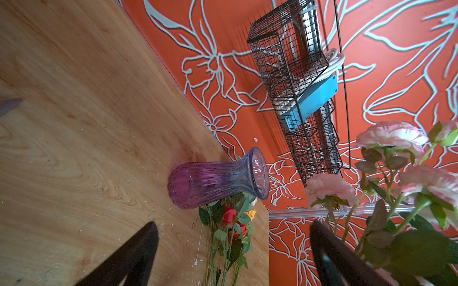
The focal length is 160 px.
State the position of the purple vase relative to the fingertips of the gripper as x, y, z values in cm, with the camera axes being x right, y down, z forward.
(-6.3, 4.0, 25.1)

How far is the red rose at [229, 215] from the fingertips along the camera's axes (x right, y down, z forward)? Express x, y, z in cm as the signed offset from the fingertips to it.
(-0.8, 16.7, 38.9)

